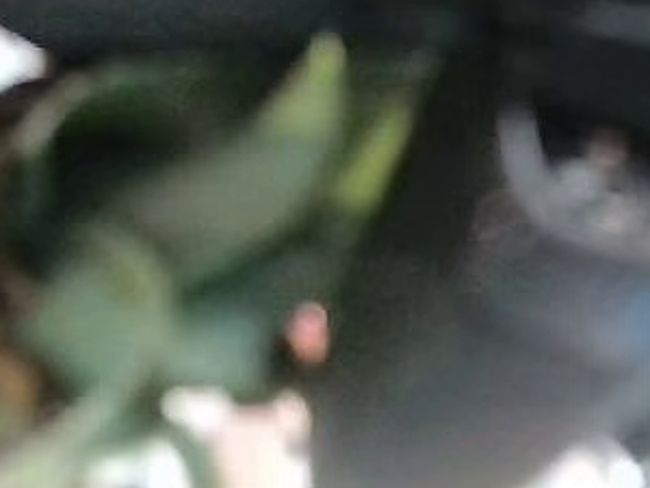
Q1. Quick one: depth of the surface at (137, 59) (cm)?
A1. Close to 7.7 centimetres.

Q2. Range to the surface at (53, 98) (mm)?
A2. 90 millimetres.

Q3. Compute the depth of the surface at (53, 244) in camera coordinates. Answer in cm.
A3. The surface at (53, 244) sits about 8.8 centimetres away.

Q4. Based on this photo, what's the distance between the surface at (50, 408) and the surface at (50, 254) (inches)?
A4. Roughly 0.9 inches in a straight line.

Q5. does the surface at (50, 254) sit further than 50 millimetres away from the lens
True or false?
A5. true

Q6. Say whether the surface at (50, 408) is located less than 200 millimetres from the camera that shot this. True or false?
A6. true

